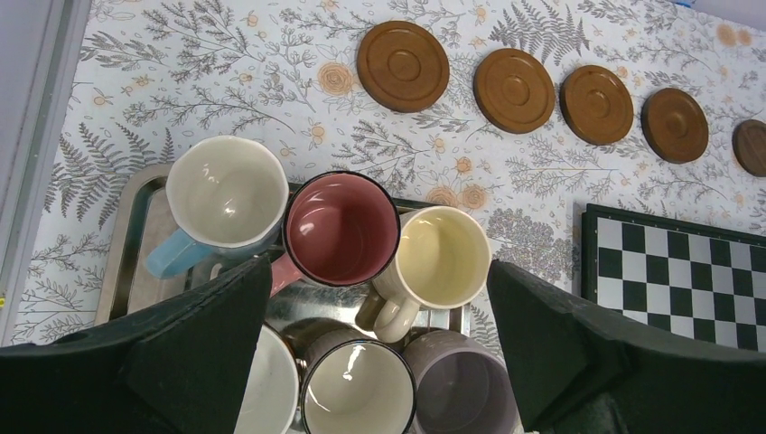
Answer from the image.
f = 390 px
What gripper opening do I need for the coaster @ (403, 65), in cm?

About 10.8 centimetres.

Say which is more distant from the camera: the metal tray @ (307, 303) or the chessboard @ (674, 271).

The chessboard.

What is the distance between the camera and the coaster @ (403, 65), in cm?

About 44.8 centimetres.

